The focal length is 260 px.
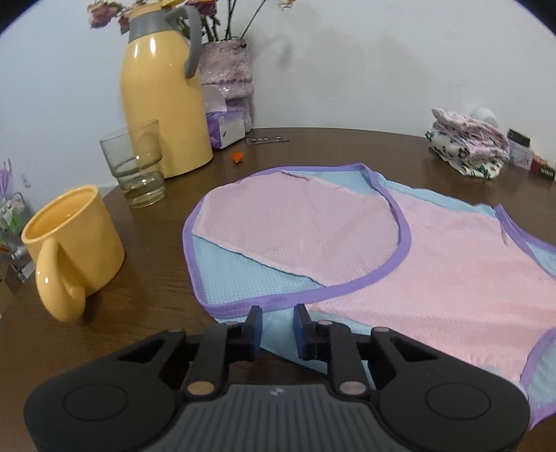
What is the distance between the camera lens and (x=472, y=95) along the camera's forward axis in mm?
453

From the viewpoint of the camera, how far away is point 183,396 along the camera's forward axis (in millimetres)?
58

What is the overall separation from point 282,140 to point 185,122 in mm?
218

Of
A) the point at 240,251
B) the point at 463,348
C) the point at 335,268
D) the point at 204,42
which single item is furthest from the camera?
the point at 204,42

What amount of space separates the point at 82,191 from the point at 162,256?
0.116 metres

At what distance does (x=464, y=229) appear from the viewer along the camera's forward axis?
23.4 cm

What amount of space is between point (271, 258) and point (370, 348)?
137mm

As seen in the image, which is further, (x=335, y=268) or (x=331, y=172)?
(x=331, y=172)

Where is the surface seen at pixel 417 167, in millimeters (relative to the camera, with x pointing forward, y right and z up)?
(388, 244, 149)

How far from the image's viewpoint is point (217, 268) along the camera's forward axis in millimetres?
215

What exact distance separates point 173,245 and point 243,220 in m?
0.077

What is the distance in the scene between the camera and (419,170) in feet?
1.230

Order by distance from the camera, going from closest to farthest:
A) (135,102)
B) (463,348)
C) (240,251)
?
(463,348) < (240,251) < (135,102)

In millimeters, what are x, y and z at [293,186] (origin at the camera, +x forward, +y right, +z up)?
(324, 19, 84)

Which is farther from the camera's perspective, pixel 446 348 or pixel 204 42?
pixel 204 42

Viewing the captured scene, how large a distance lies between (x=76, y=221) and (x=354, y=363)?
8.66 inches

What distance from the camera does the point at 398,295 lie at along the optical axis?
17.8 centimetres

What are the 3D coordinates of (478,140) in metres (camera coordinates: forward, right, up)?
(0.333, 0.366, 0.204)

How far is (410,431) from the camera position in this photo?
4.3 centimetres

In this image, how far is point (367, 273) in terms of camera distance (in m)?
0.198

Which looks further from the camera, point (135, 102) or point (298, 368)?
point (135, 102)

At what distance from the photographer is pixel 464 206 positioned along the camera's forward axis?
27.0cm

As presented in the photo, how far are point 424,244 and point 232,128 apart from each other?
0.429m
